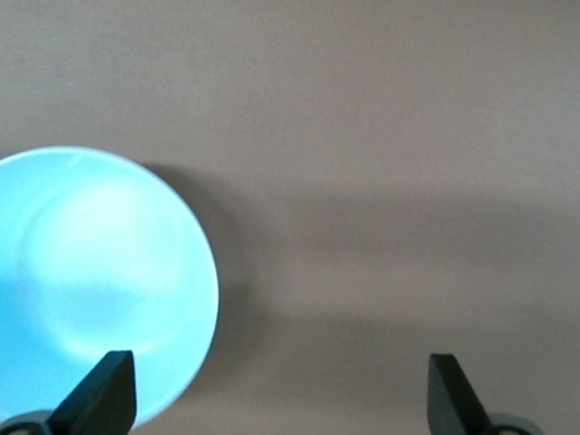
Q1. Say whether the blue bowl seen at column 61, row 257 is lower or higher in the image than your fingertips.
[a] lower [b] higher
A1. [b] higher

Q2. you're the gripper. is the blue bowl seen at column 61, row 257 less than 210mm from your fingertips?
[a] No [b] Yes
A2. [b] Yes

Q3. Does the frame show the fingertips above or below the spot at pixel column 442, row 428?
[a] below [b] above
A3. [b] above

